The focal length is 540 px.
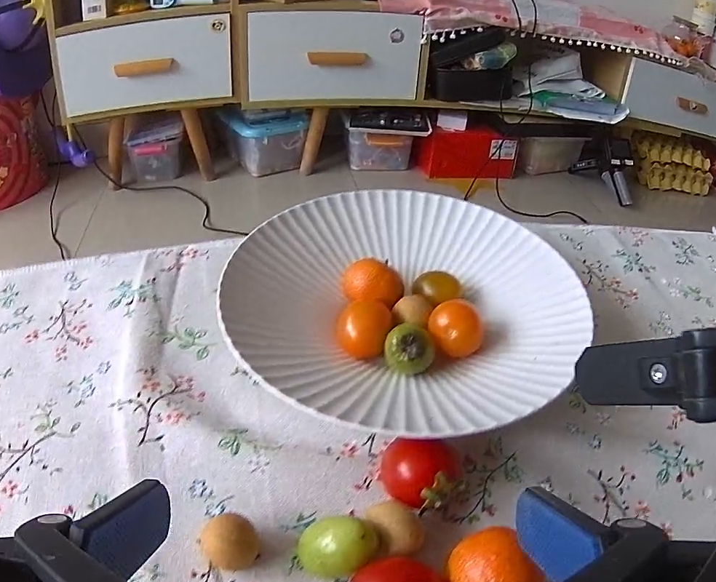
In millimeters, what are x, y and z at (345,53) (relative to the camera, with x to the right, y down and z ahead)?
(-23, -494, 1048)

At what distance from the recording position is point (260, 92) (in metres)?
1.067

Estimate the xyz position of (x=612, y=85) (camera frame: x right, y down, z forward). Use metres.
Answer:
(0.641, -0.541, 1.206)

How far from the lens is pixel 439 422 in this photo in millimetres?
231

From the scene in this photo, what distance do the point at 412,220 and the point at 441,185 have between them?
0.902 m

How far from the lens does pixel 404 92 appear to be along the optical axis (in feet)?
3.692

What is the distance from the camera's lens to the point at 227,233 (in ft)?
3.375

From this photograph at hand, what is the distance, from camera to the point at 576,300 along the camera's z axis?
0.298 meters

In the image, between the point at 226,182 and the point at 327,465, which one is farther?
the point at 226,182

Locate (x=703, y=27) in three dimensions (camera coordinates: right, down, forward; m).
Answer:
(1.051, -0.852, 1.276)

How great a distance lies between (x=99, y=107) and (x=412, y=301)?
3.203ft

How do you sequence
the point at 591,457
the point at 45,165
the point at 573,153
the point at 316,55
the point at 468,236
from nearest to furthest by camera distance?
the point at 591,457 < the point at 468,236 < the point at 316,55 < the point at 45,165 < the point at 573,153

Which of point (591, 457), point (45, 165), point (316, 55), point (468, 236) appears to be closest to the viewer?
point (591, 457)

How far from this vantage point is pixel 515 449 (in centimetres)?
26.2

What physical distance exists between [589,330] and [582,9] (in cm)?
119.8

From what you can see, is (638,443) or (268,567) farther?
(638,443)

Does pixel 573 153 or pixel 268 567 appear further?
pixel 573 153

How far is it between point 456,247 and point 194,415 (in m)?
0.200

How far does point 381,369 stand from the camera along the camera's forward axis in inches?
11.52

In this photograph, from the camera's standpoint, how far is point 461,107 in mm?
1166

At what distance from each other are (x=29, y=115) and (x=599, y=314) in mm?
1264

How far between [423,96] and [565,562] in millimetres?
1153

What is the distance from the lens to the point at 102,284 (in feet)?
1.154
